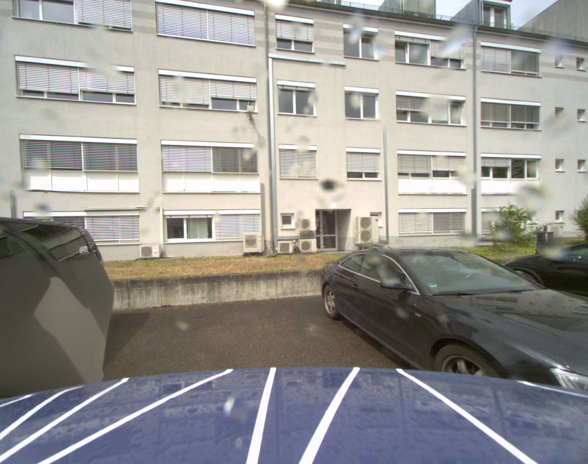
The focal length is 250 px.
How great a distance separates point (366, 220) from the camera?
12.1m

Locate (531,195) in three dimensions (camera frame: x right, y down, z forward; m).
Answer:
(13.83, -2.06, 15.86)

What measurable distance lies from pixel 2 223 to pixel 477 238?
871 inches

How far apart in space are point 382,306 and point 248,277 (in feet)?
13.6

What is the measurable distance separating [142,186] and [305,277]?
8331 mm

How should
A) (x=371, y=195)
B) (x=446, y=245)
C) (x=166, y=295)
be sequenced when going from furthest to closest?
(x=446, y=245) → (x=371, y=195) → (x=166, y=295)

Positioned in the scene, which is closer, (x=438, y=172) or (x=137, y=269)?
(x=137, y=269)

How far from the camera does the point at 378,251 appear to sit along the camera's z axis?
1258 cm

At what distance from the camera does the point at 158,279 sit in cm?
606

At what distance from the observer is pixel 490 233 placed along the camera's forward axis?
1025cm

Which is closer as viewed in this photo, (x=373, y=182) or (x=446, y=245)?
(x=373, y=182)

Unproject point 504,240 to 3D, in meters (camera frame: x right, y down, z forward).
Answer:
(7.94, 0.37, 10.08)

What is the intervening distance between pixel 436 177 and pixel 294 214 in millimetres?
10777

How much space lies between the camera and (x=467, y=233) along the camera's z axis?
14.5 m

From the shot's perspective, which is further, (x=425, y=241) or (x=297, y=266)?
(x=425, y=241)

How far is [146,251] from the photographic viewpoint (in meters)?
9.77

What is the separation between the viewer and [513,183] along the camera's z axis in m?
15.6

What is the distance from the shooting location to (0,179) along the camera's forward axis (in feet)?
28.7

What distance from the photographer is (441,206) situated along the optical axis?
14.0 meters

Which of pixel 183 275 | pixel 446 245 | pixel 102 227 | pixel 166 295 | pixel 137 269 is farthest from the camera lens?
pixel 446 245

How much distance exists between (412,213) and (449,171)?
334cm

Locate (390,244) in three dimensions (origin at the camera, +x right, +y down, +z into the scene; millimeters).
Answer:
(4865, 677, 13132)

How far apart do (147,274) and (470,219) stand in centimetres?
1598
